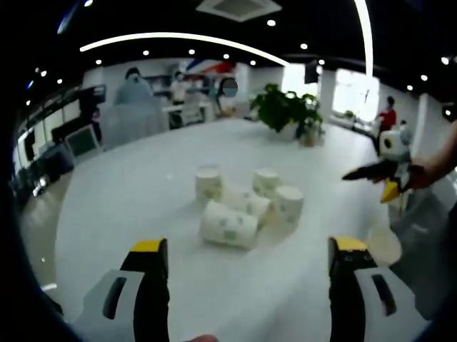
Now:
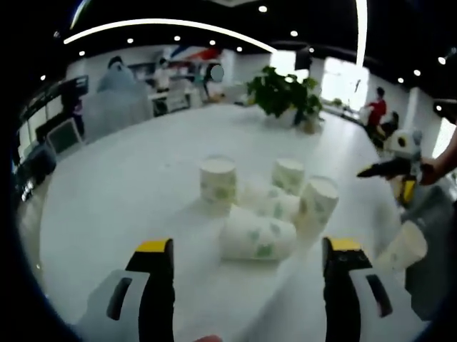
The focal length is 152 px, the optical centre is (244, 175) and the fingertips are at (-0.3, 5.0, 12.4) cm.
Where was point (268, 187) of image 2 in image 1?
[246, 190]
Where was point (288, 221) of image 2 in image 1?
[255, 216]
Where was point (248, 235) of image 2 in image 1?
[218, 222]
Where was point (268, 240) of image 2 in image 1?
[233, 227]
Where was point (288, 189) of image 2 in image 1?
[263, 193]
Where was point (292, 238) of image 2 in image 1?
[252, 227]
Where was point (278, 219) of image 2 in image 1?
[248, 214]
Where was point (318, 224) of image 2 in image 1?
[285, 222]
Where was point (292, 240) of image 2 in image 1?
[253, 230]
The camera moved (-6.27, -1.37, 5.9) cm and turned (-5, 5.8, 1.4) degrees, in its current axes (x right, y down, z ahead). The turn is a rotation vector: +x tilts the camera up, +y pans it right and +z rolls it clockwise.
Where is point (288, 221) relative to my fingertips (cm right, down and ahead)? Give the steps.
Match in image 1: (255, 216)
Lens distortion: small
With the camera's turn undone = (255, 216) rotated by (5, -5.8, -1.4) degrees = (240, 202)
Disparity in x = 240 − 288 = -48 px
Pixels from centre = 240 − 244 = -4 px
Depth = (focal length × move right − pixels from centre × move ahead) / disparity = (152 × (-6.27) − (-4) × 5.9) / (-48) = (-953.04 − (-23.6)) / (-48) = -929.44 / (-48) = 19.4 cm
Right of the camera ≈ 5.9 cm
Down from the camera ≈ 6.2 cm
Offset = (right, down, depth) − fingertips = (5.9, 6.2, 19.4) − (-0.3, 5.0, 12.4) = (6.2, 1.2, 7.0) cm
Would closing now pinch that exact spot? no
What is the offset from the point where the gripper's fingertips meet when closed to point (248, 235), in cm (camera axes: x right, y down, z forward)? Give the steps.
Match in image 1: (218, 222)
Lens distortion: small
With the camera's turn undone = (218, 222) rotated by (5, -5.8, -1.4) degrees = (204, 209)
Disparity in x = 204 − 248 = -44 px
Pixels from centre = 204 − 244 = -40 px
Depth = (focal length × move right − pixels from centre × move ahead) / disparity = (152 × (-6.27) − (-40) × 5.9) / (-44) = (-953.04 − (-236)) / (-44) = -717.04 / (-44) = 16.3 cm
Right of the camera ≈ 0.4 cm
Down from the camera ≈ 6.8 cm
Offset = (right, down, depth) − fingertips = (0.4, 6.8, 16.3) − (-0.3, 5.0, 12.4) = (0.7, 1.8, 3.9) cm
Would closing now pinch that exact spot? no
